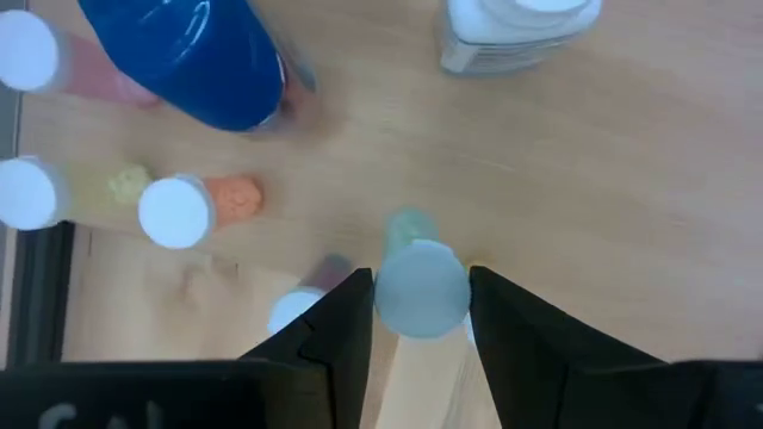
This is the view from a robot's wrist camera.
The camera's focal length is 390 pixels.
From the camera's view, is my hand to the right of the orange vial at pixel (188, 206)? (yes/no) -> yes
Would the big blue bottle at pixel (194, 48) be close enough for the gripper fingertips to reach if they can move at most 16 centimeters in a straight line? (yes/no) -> yes
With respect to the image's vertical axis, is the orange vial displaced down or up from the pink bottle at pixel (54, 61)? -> down
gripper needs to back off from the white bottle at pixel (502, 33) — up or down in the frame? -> down
